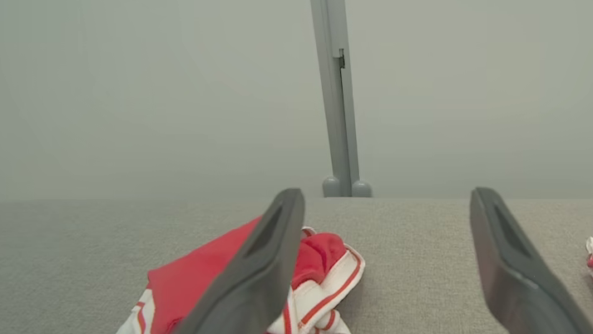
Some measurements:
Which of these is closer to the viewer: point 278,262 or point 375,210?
I'd say point 278,262.
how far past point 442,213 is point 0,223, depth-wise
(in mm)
It's 147 mm deeper.
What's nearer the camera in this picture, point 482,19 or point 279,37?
Point 482,19 is closest.
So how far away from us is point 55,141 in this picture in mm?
That's 1019 mm.
